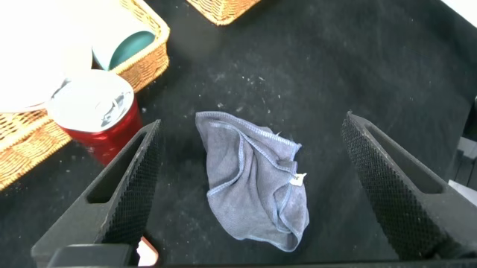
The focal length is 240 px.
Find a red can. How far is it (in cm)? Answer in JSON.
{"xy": [93, 109], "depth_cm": 17.3}
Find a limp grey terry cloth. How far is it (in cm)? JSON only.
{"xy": [257, 203], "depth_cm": 29.1}
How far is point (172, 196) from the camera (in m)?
0.302
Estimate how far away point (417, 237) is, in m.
0.072
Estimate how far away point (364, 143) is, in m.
0.098
